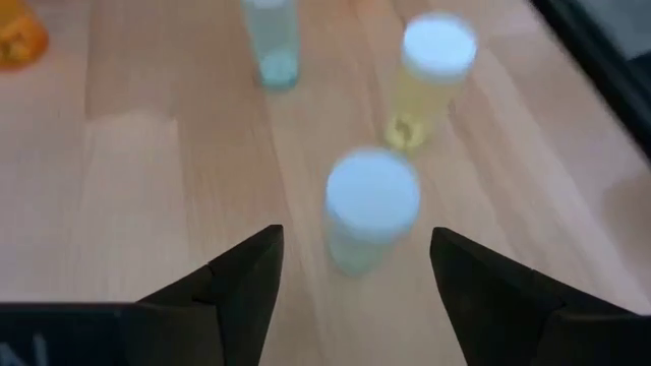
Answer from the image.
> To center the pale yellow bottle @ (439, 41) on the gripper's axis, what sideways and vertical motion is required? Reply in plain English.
Lining the jaws up with the pale yellow bottle requires a translation of 2.9 centimeters right and 6.4 centimeters up.
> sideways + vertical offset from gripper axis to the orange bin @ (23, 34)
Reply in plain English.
The in-plane displacement from the gripper axis to the orange bin @ (23, 34) amounts to 17.5 centimeters left and 7.3 centimeters up.
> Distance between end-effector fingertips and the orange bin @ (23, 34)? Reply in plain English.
From the fingertips, the distance to the orange bin comes to 21.3 centimeters.
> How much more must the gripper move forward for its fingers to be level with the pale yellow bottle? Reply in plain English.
Looking down the gripper's axis, the fingertips are behind the pale yellow bottle by 2.9 centimeters.
